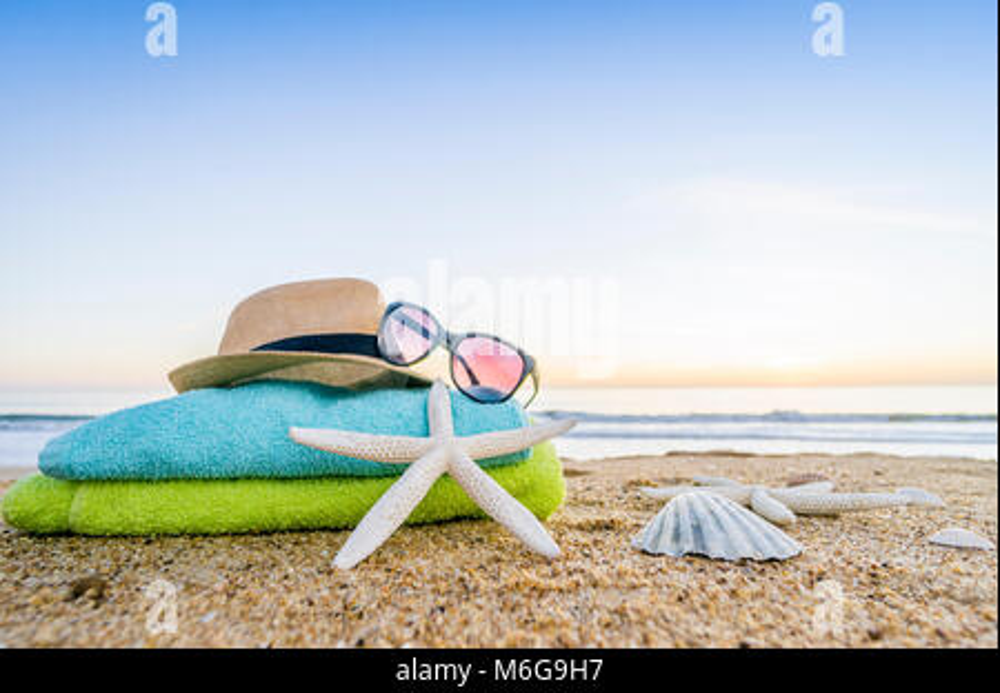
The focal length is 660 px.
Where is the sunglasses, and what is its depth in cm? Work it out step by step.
Pixel: (467, 354)
Edges: (383, 323), (536, 387)
Size in pixels = sqrt((536 - 383)^2 + (387 - 323)^2) = 166 px
Physical size ≈ 13.6 cm
Depth = focal length * physical size / size in pixels = 660 * 13.6 / 166 = 54.1 cm
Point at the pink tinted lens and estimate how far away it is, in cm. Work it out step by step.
Pixel: (485, 369)
Edges: (452, 356), (518, 380)
Size in pixels = sqrt((518 - 452)^2 + (380 - 356)^2) = 70 px
Physical size ≈ 5.8 cm
Depth = focal length * physical size / size in pixels = 660 * 5.8 / 70 = 54.7 cm
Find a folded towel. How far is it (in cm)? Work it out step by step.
Pixel: (256, 432)
Edges: (43, 449), (523, 409)
Size in pixels = sqrt((523 - 43)^2 + (449 - 409)^2) = 482 px
Physical size ≈ 34.8 cm
Depth = focal length * physical size / size in pixels = 660 * 34.8 / 482 = 47.7 cm
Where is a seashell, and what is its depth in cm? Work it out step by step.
Pixel: (714, 531)
Edges: (647, 525), (801, 547)
Size in pixels = sqrt((801 - 647)^2 + (547 - 525)^2) = 156 px
Physical size ≈ 10.7 cm
Depth = focal length * physical size / size in pixels = 660 * 10.7 / 156 = 45.3 cm
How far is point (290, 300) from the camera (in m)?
0.568
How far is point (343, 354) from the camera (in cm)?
53.9
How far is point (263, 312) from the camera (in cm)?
57.1
